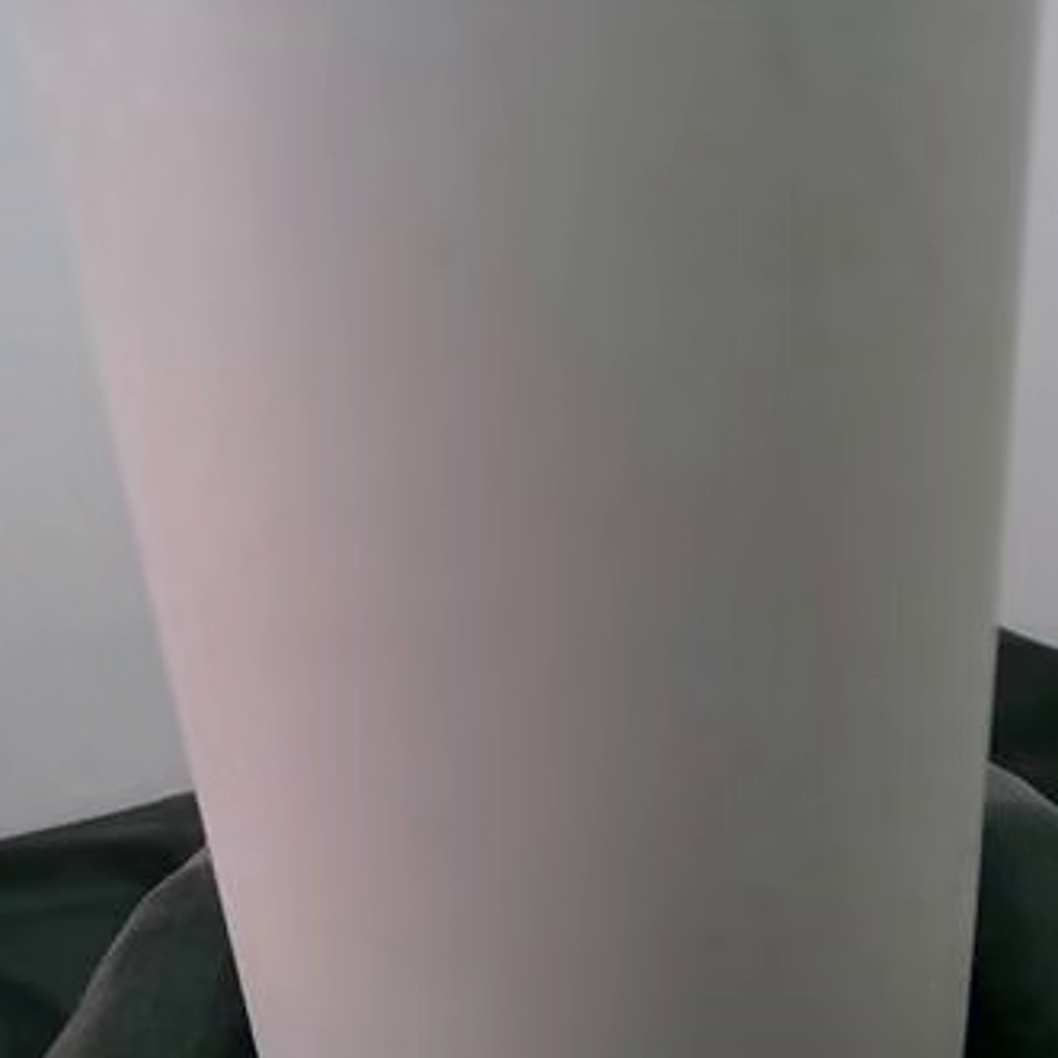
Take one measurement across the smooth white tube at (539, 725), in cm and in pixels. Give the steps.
Real size ≈ 3.6 cm
Edge pixels: (186, 725), (986, 725)
Size in the image = 986 - 186 = 800 px
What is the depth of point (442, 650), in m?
0.052
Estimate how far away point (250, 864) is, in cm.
5.8
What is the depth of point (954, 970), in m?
0.060
